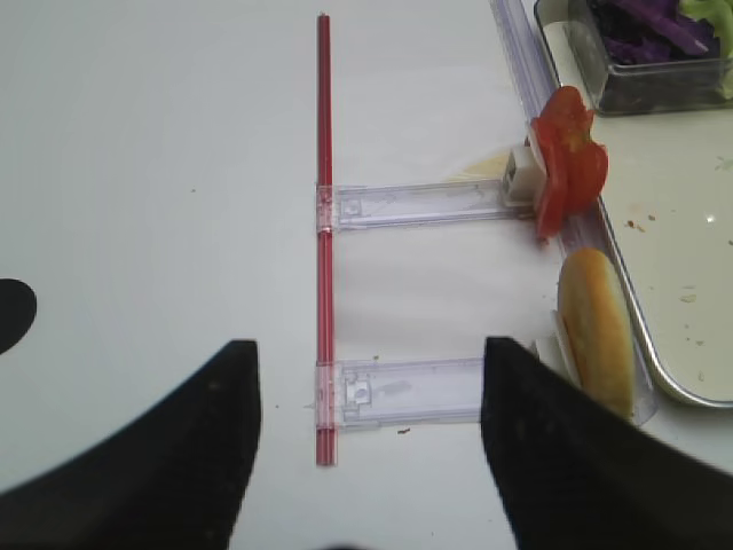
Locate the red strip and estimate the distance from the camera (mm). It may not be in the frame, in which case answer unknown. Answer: (325,228), 396 mm
